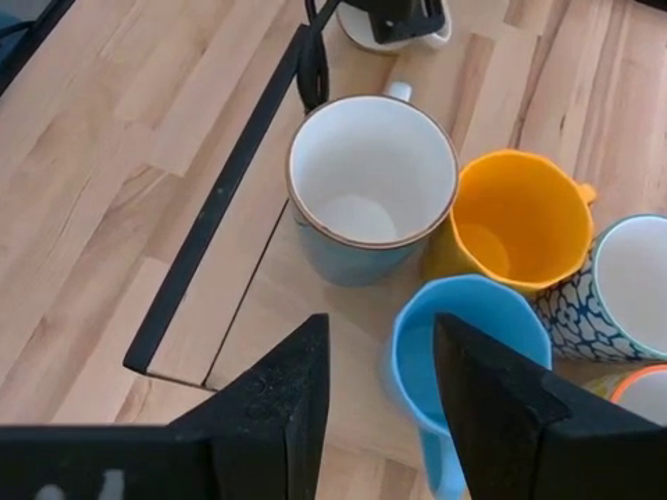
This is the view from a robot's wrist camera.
Q1. Should I tell a person facing the camera to turn to their right from the white-lined teal mug at [368, 188] to find the orange mug at [521, 214]?
A1. no

Q2. If a text caption were centered exactly between the blue ceramic mug at [492, 310] and the white-lined teal mug at [368, 188], on which side of the caption would the blue ceramic mug at [492, 310] be: left or right?
A2. right

Q3. To keep a napkin apart from the orange mug at [521, 214], which side of the photo, left or right, should it be placed on?
A3. left

Q4. Turned upside down by a half turn, would the image show the blue ceramic mug at [492, 310] in its right half?
A4. no

